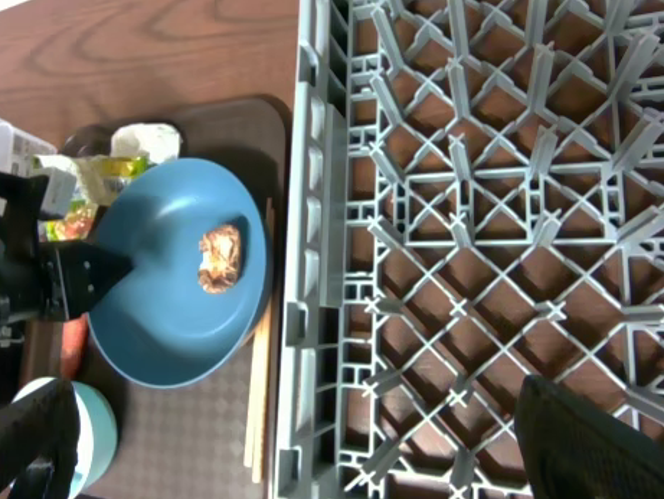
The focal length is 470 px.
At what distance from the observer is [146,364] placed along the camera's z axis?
1.371ft

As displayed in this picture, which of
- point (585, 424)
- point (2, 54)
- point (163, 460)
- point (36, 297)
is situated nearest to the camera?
point (585, 424)

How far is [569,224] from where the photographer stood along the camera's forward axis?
1.144 feet

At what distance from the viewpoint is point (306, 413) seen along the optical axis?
32.3 centimetres

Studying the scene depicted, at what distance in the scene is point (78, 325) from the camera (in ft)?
1.559

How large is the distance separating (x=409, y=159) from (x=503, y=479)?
0.252 metres

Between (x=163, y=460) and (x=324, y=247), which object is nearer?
(x=324, y=247)

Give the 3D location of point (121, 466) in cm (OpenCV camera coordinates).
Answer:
(-20.8, 21.4, 44.8)

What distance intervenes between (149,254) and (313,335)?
0.220 meters

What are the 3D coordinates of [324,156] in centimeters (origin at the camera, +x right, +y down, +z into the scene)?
(-0.6, -7.2, 36.4)

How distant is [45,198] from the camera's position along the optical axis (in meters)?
0.375

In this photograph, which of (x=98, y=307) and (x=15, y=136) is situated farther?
(x=15, y=136)

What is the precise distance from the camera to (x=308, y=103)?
13.30 inches

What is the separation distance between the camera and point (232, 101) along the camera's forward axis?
47.1cm

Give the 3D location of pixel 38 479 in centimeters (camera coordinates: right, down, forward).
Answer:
(-4.7, 3.7, 7.2)

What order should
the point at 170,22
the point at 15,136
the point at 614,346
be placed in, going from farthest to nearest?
the point at 170,22 → the point at 15,136 → the point at 614,346

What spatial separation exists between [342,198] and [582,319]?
0.199 metres

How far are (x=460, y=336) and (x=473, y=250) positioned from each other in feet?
0.220

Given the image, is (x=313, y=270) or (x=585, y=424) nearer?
(x=585, y=424)

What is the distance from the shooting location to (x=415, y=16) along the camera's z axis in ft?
1.324

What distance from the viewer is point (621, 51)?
35.4 cm

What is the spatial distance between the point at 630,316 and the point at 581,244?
0.186 feet

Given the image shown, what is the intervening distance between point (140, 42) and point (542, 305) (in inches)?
20.08
